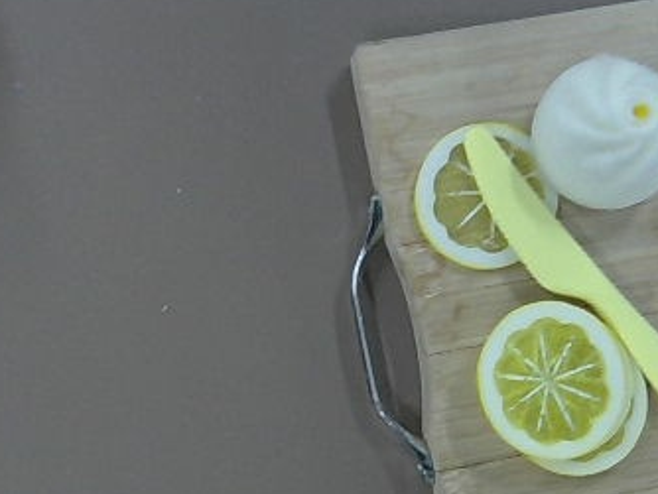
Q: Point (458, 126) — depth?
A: 14.9 inches.
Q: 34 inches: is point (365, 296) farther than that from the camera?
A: No.
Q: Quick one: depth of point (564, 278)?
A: 14.2 inches.
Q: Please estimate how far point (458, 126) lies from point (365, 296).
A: 3.1 inches.
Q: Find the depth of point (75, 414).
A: 14.1 inches.
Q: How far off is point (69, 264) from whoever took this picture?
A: 14.5 inches.
